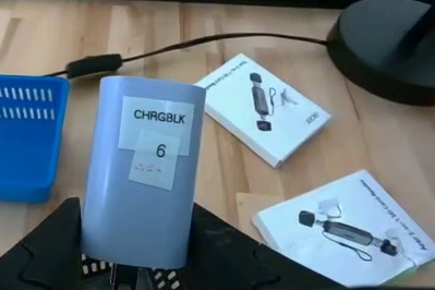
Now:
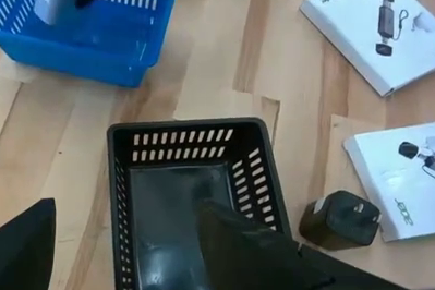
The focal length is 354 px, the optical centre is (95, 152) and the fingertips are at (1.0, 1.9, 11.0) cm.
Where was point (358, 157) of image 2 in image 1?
[266, 233]
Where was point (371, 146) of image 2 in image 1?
[274, 221]
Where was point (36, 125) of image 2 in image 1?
out of view
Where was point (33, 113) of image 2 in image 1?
out of view
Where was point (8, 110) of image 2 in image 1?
out of view
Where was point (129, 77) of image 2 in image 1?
[37, 195]
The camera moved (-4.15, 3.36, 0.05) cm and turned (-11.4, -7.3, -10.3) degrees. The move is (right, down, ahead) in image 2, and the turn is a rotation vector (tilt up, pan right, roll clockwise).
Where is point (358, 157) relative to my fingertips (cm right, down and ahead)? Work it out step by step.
In image 1: (266, 233)
Lens distortion: small
Corrected for the turn = (266, 233) rotated by (11.4, 7.3, 10.3) degrees = (306, 199)
Shift in x = 306 − 358 = -52 px
Pixels from centre = 306 − 95 = 211 px
Depth = (focal length × move right − pixels from centre × move ahead) / shift = (354 × (-4.15) − 211 × 0.05) / (-52) = (-1469.1 − 10.55) / (-52) = -1479.65 / (-52) = 28.5 cm
Right of the camera ≈ 21.4 cm
Down from the camera ≈ 0.4 cm
From the fingertips = (right, down, depth) − fingertips = (21.4, 0.4, 28.5) − (1.0, 1.9, 11.0) = (20.4, -1.5, 17.5) cm
Would closing now pinch that exact spot? no
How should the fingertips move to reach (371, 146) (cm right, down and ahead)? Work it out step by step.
In image 1: (274, 221)
Lens distortion: small
Corrected for the turn = (274, 221) rotated by (11.4, 7.3, 10.3) degrees = (318, 189)
Shift in x = 318 − 371 = -53 px
Pixels from centre = 318 − 95 = 223 px
Depth = (focal length × move right − pixels from centre × move ahead) / shift = (354 × (-4.15) − 223 × 0.05) / (-53) = (-1469.1 − 11.15) / (-53) = -1480.25 / (-53) = 27.9 cm
Right of the camera ≈ 22.0 cm
Down from the camera ≈ -0.5 cm
From the fingertips = (right, down, depth) − fingertips = (22.0, -0.5, 27.9) − (1.0, 1.9, 11.0) = (21.0, -2.4, 16.9) cm
Would closing now pinch that exact spot? no
